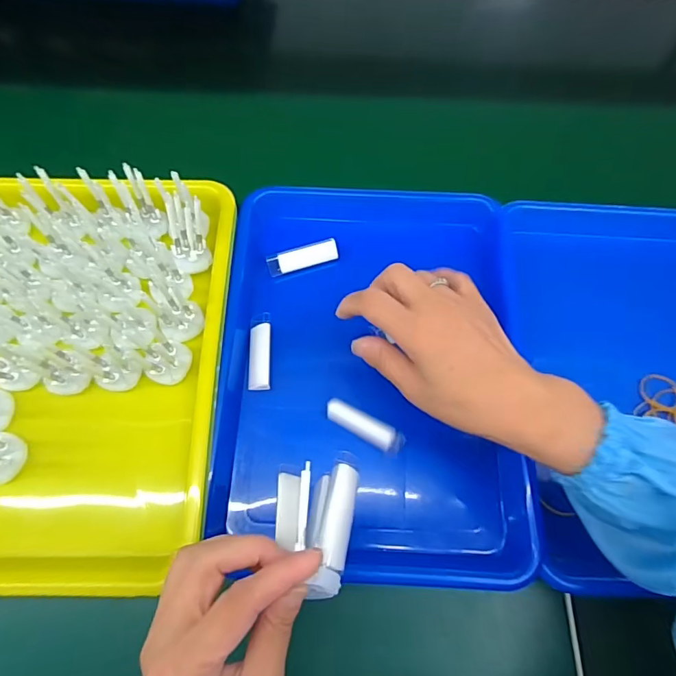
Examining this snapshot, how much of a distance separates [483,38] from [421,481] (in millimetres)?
1912

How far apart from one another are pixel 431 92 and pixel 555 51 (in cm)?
44.7

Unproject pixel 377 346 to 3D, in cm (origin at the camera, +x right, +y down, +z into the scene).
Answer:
(2.7, 0.6, 30.3)

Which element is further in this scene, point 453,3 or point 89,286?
point 453,3

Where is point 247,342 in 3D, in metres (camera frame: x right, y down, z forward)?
(-0.079, 0.004, 0.390)

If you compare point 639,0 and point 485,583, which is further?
point 639,0

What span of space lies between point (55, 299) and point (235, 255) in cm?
15.5

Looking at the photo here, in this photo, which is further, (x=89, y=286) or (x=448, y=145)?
(x=448, y=145)

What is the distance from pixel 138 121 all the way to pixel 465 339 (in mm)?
923

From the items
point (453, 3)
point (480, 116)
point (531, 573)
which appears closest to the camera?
point (531, 573)

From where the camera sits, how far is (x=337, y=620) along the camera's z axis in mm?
385

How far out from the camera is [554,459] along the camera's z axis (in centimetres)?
24.5

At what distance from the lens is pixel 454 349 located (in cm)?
26.9

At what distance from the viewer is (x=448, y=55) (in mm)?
1654

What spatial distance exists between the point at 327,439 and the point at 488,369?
16.6 cm

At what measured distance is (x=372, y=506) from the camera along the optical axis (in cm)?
35.1

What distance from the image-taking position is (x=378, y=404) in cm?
39.3

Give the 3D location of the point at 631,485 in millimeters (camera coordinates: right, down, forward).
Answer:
(152, 76, 233)

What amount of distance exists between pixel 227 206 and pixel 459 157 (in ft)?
5.419

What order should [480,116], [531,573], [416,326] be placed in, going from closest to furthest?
[416,326]
[531,573]
[480,116]

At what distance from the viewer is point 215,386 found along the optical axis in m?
0.347

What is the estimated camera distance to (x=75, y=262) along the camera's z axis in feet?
1.320

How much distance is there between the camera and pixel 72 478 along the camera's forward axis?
0.388 m
